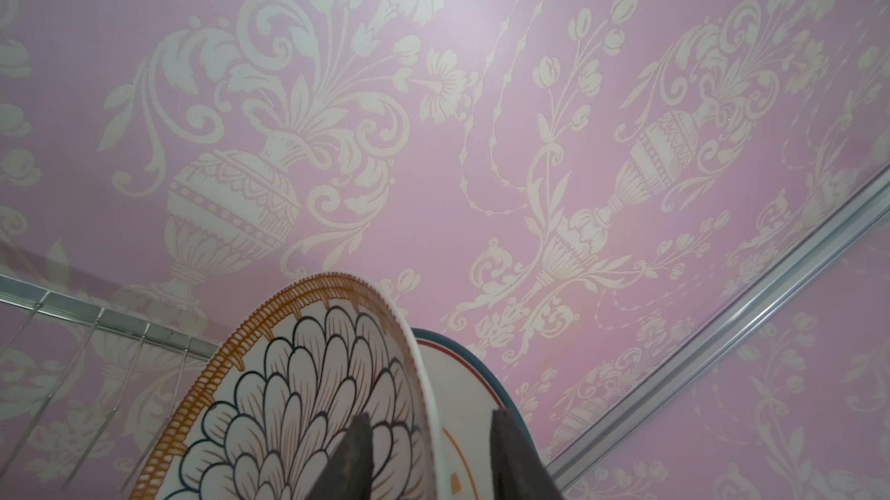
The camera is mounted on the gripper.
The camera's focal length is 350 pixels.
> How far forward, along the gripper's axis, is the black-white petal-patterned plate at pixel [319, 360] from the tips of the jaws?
65mm
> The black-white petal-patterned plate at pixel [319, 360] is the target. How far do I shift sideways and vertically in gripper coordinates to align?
Left: 52mm, down: 42mm
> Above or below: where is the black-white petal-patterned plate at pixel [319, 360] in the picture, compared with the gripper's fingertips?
Above
